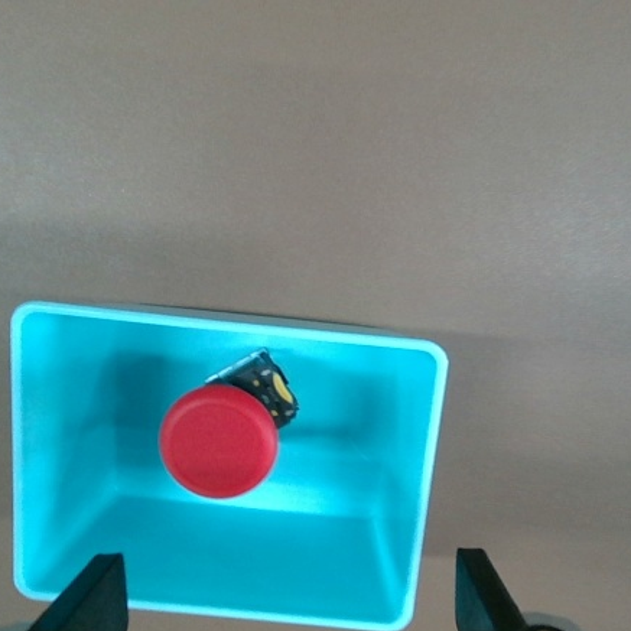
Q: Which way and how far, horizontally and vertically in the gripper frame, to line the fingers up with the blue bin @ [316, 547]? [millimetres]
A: Move 4 millimetres right and 36 millimetres down.
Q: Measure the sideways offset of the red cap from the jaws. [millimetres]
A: About 28 millimetres left.
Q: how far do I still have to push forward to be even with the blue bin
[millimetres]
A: Close to 91 millimetres.
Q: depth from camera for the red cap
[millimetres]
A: That's 192 millimetres.
